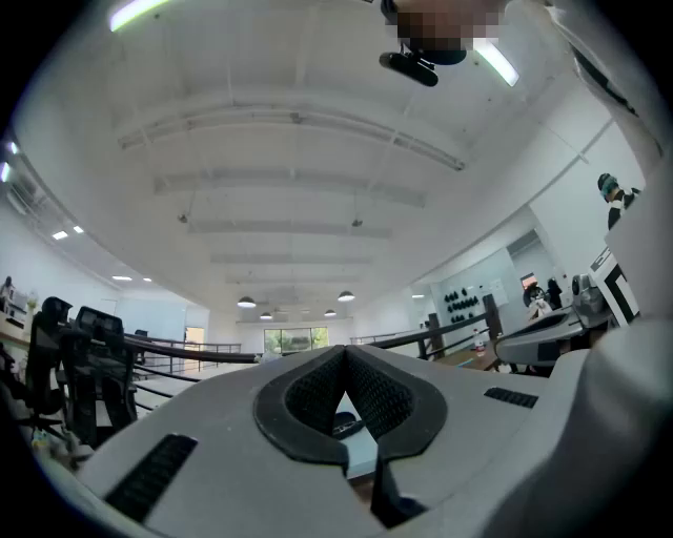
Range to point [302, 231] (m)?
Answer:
3.752
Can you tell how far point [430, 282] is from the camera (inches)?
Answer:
183.6
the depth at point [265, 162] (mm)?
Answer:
2083
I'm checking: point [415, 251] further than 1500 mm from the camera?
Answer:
yes
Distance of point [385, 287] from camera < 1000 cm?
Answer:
yes
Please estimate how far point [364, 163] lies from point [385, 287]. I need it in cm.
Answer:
370.9
